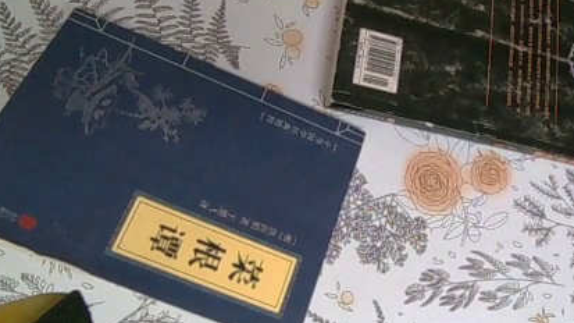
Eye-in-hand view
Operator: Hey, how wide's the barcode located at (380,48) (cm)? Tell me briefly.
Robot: For the barcode located at (380,48), the width is 2.8 cm.
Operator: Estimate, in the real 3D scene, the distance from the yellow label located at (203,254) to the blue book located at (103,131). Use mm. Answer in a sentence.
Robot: In the real scene, the yellow label located at (203,254) and the blue book located at (103,131) are separated by 83 mm, point to point.
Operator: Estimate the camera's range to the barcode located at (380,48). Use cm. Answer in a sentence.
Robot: Seen from the camera, the barcode located at (380,48) lies at a depth of 34.4 cm.
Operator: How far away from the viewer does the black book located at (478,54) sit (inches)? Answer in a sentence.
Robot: The z-distance from the camera to the black book located at (478,54) is 14.3 in.
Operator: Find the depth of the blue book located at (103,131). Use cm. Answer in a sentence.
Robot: The z-distance from the camera to the blue book located at (103,131) is 28.5 cm.
